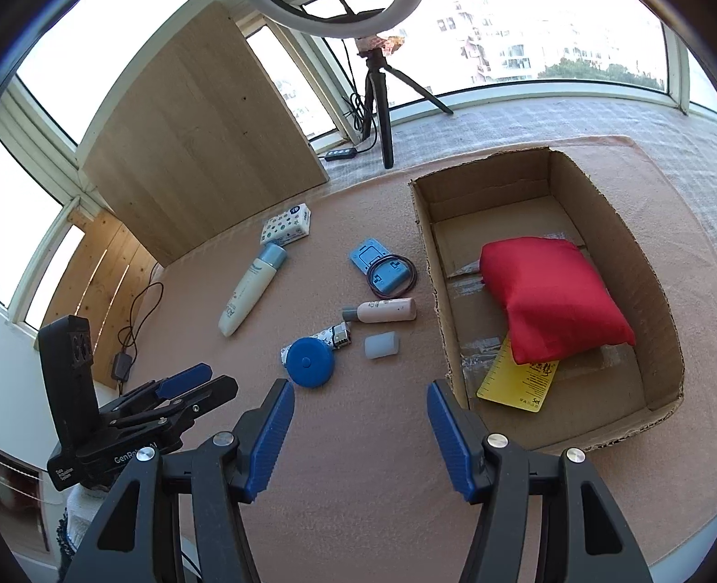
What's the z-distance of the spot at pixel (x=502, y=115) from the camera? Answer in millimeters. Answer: 370 mm.
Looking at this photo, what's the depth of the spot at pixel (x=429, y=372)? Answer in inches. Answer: 8.7 in.
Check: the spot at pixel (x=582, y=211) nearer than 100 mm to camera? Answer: Nope.
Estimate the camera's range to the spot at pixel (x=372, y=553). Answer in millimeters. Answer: 151 mm.
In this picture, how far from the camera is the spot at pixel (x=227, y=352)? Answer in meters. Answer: 0.344 m.
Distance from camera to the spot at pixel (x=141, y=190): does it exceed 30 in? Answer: Nope.
